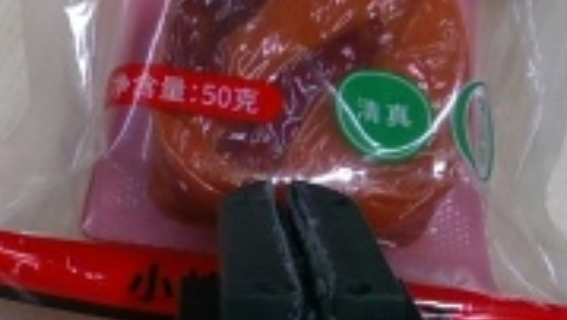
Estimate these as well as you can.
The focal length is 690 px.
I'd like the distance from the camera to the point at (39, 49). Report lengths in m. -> 0.136
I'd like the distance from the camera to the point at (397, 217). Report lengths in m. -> 0.101
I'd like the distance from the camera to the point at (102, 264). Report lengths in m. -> 0.093
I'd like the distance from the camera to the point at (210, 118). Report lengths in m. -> 0.099
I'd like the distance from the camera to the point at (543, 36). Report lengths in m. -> 0.158
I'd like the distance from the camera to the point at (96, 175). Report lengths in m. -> 0.100
